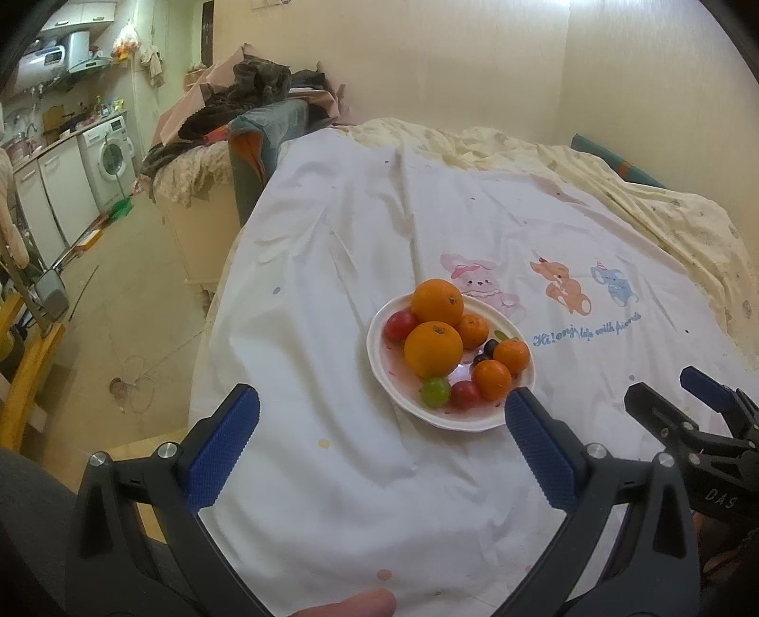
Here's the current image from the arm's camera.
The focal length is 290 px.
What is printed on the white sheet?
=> Cartoon animals and blue lettering
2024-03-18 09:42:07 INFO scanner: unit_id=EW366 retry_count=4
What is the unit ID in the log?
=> The unit ID is EW366.
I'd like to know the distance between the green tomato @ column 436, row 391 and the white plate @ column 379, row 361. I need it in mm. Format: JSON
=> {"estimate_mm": 64}
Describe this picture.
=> A gripper with blue pads is held over a white sheet with a plate of fruit on it, with piled clothes and a kitchen area in the background.
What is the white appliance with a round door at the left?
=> It is a front-loading washing machine.
